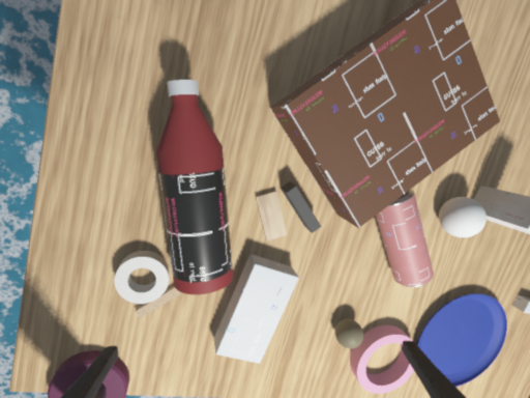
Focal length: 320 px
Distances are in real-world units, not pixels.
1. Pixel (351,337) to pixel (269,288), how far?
14 centimetres
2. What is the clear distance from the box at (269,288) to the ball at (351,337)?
10 centimetres
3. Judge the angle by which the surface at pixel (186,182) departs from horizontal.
11 deg
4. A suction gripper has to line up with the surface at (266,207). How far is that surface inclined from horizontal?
0 deg
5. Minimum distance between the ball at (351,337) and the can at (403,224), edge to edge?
8 centimetres
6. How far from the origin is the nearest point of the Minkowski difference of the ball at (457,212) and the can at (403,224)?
4 centimetres
